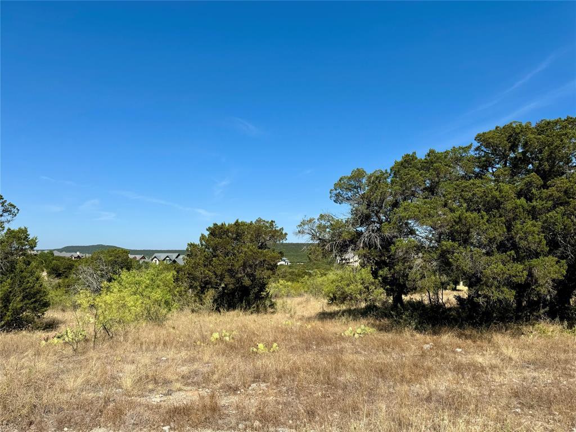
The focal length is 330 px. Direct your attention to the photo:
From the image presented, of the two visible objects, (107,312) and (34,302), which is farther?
(34,302)

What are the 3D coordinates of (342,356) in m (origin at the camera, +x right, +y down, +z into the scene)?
(1.38, 3.55, 8.26)

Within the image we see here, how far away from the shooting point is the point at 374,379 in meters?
6.64

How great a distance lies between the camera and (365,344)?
9.83m

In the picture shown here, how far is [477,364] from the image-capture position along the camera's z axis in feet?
24.5

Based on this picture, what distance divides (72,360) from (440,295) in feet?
68.7

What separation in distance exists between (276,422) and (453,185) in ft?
30.2

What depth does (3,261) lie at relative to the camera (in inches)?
544

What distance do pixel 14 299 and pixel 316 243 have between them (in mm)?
13029

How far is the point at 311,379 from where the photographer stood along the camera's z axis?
6.69m

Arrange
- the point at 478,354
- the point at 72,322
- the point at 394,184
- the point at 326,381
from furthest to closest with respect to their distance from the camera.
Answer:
1. the point at 72,322
2. the point at 394,184
3. the point at 478,354
4. the point at 326,381

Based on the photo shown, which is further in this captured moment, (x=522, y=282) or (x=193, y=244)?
(x=193, y=244)

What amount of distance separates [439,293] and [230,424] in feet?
69.4

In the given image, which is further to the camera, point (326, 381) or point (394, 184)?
point (394, 184)

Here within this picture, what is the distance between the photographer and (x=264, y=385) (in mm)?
6512

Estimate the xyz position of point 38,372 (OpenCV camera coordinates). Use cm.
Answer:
(-511, 321, 672)

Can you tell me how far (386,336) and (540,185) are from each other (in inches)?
273

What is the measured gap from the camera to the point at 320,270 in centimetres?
3241

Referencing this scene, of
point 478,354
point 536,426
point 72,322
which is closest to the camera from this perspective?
point 536,426

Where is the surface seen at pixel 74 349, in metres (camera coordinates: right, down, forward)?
(-5.97, 3.72, 9.17)

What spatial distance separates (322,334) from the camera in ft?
36.7

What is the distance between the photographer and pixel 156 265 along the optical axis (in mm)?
19422

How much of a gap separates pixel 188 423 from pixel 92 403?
186cm
